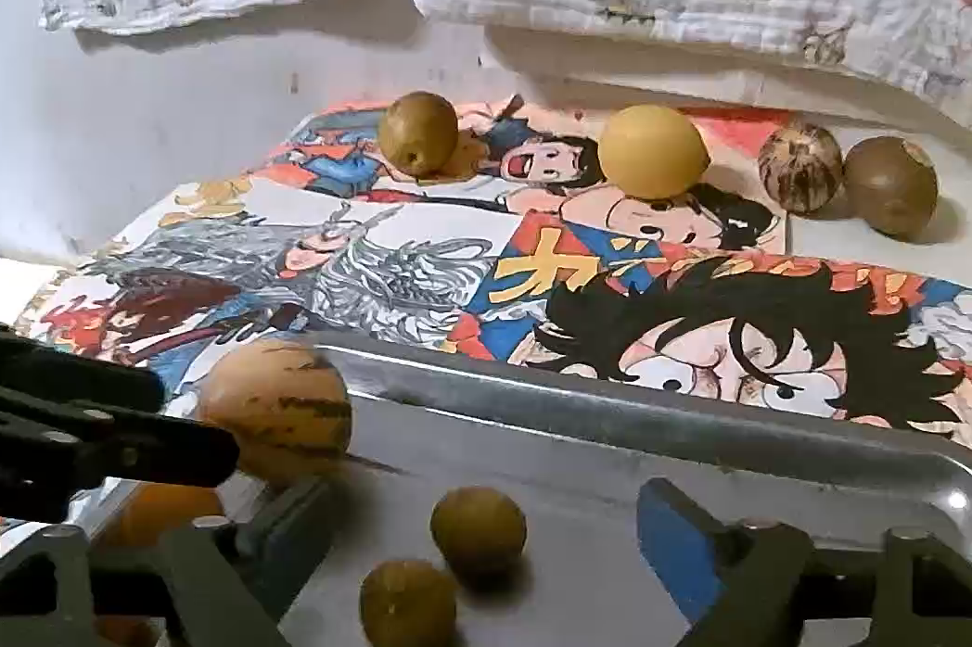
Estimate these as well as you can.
Input: Measuring how far the brown fruit at (891, 181) is from the large yellow-green fruit at (654, 156), with the tape's end hooked on the brown fruit at (891, 181), which way does the tape run across the photo: right or left?
(a) left
(b) right
Output: a
Input: A robot computes the horizontal offset from the large yellow-green fruit at (654, 156) to the brown fruit at (891, 181) in image pixels, with x increasing rightward. Is that offset negative or positive?
(a) negative
(b) positive
Output: b
